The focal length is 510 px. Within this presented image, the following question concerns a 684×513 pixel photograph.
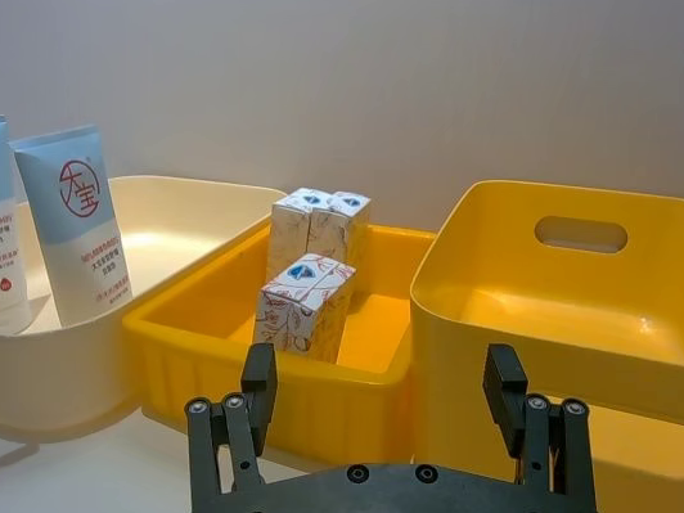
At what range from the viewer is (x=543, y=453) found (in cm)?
13.6

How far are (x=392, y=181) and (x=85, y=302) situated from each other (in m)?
0.309

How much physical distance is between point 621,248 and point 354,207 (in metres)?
0.252

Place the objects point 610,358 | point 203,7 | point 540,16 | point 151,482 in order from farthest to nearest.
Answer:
point 203,7 > point 540,16 > point 151,482 > point 610,358

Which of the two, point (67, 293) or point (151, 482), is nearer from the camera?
point (151, 482)

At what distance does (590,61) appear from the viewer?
0.419 metres

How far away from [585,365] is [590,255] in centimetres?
29.9

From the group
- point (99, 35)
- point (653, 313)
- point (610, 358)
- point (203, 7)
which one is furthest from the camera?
point (99, 35)

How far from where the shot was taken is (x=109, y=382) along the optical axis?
1.057ft

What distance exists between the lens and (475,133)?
1.558ft

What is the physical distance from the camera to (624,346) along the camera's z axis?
43.0cm

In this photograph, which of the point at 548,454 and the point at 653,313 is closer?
the point at 548,454

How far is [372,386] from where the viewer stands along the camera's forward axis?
10.09 inches

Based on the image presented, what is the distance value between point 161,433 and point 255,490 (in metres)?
0.236

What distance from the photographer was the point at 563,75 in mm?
430

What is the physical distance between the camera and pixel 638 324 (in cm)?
45.6

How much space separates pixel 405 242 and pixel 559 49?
212 millimetres

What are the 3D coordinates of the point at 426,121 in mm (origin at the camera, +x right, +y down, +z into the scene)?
(82, -131, 489)

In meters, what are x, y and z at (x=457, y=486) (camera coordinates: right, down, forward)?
(0.026, 0.053, 0.114)

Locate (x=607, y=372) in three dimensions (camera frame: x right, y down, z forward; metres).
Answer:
(0.107, 0.047, 0.201)

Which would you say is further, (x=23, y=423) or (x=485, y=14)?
(x=485, y=14)

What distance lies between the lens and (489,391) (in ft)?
0.549

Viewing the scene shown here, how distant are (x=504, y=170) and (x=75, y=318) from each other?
381 millimetres
